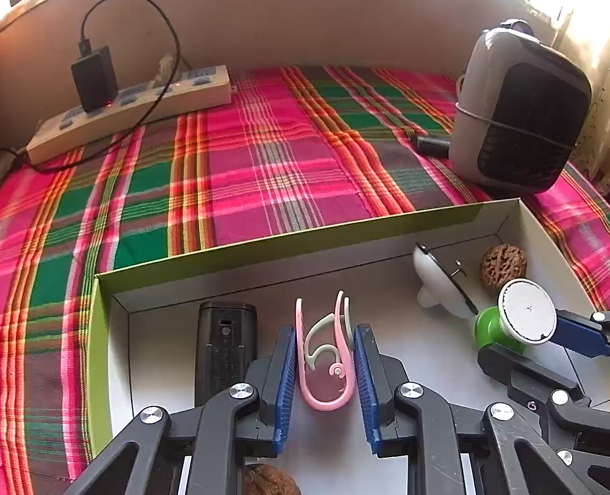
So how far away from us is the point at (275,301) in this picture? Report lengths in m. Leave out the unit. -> 0.144
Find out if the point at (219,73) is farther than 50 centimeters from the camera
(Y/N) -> N
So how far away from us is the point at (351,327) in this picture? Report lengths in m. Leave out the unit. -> 0.137
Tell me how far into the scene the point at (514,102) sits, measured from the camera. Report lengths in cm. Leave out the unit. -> 15.1
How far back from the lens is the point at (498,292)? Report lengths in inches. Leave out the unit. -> 5.4
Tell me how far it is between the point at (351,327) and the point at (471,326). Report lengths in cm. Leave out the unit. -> 6.7
